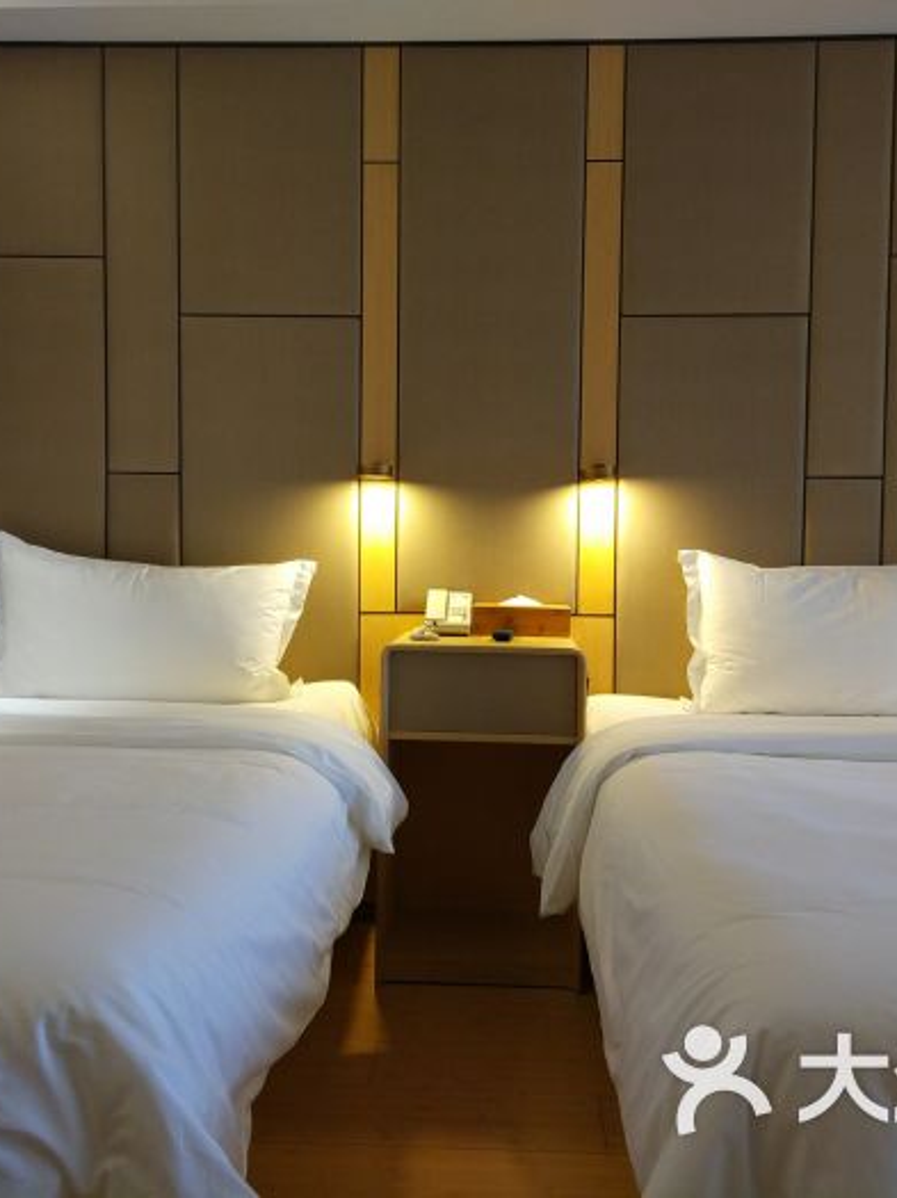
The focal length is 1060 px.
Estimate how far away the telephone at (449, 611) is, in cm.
275.5
